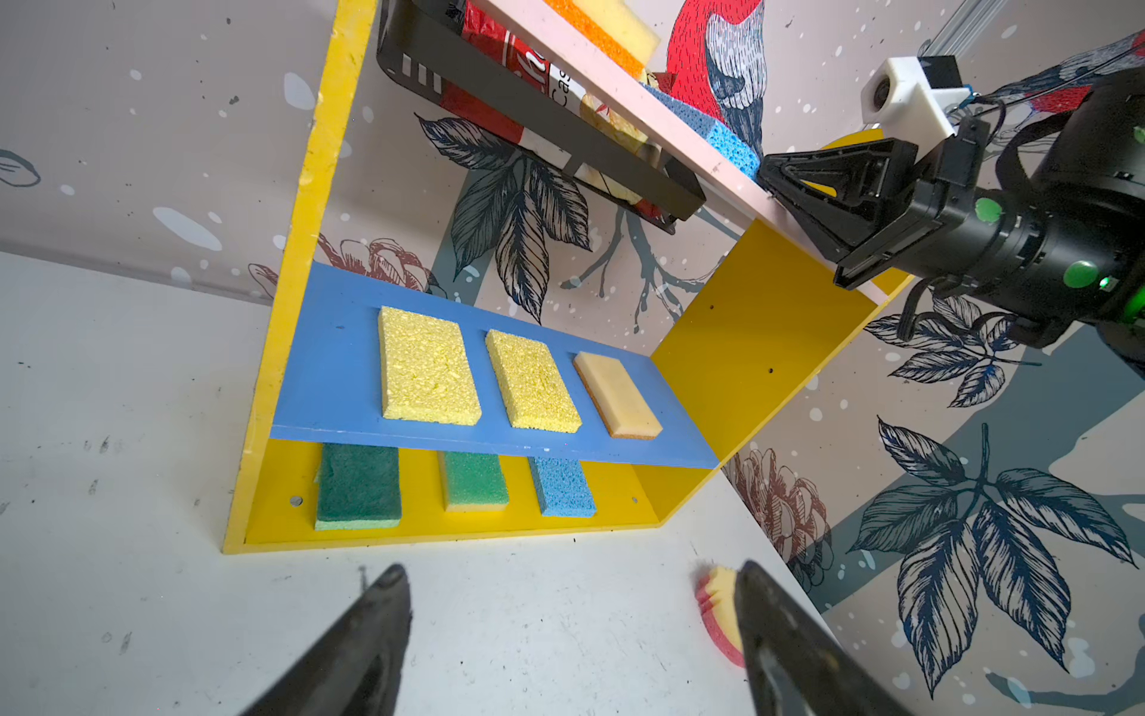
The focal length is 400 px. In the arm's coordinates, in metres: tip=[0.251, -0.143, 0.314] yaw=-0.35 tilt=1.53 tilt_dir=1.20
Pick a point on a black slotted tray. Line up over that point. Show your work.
Black slotted tray: at (532, 118)
Where the gripper would land: below the image
Offset right in the image: about -0.072 m
Offset up in the image: about 0.391 m
Image right, in the arm's axes = (cos(yaw), sin(yaw)) = (cos(-0.35), sin(-0.35)) = (0.939, -0.343)
Image up, in the arm's axes = (-sin(yaw), cos(yaw)) = (0.343, 0.939)
Move = offset right * image right + offset up * image up = -0.072 * (0.939, -0.343) + 0.391 * (0.343, 0.939) = (0.067, 0.392) m
New position = tip + move = (0.251, -0.143) + (0.067, 0.392) = (0.318, 0.249) m
Length of the move = sqrt(0.067^2 + 0.392^2) = 0.398 m
Lined up to begin with (within 0.02 m)? 0.398 >= 0.02, so no
